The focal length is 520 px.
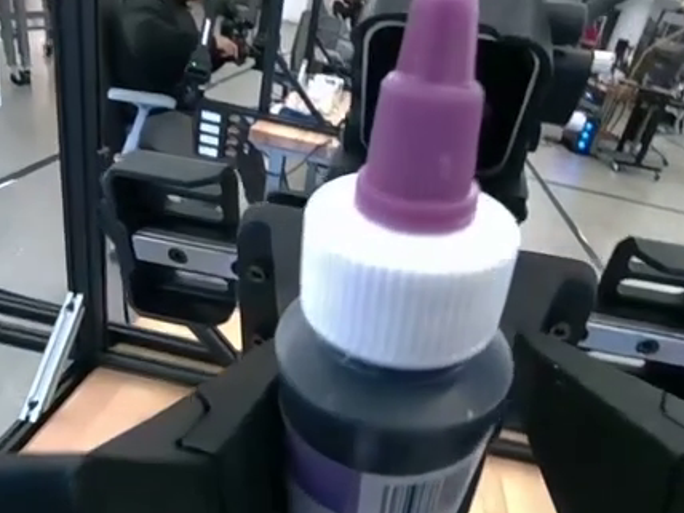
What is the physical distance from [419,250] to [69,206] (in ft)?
2.03

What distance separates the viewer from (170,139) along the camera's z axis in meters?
2.13

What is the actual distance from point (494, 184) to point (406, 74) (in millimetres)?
99

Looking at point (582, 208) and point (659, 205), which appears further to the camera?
point (659, 205)

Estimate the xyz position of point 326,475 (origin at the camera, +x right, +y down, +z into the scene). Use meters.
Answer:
(-0.002, 0.032, 0.075)

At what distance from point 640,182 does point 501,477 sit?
5642 millimetres

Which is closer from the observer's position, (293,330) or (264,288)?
(293,330)

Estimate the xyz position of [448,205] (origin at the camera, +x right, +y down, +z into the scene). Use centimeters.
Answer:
(1.3, -0.6, 6.5)

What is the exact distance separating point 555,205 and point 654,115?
2494 millimetres

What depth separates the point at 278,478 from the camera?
83 millimetres

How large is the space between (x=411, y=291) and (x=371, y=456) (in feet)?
0.08

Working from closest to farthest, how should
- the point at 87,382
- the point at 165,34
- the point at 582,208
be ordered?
the point at 87,382, the point at 165,34, the point at 582,208

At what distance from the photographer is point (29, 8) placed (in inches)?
175.77

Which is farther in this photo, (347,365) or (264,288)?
(264,288)

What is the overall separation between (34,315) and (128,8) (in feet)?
5.43

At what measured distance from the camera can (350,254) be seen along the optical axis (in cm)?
6.4

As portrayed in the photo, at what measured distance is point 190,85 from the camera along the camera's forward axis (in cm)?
199.7

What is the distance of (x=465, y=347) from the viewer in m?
0.07

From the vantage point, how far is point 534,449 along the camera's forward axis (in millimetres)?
94

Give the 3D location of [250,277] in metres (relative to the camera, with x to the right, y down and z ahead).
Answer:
(-0.025, 0.006, 0.143)

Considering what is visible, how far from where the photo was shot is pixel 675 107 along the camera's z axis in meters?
5.81

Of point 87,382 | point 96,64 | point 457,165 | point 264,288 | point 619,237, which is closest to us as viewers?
point 457,165

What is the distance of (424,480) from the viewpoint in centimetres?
7.1
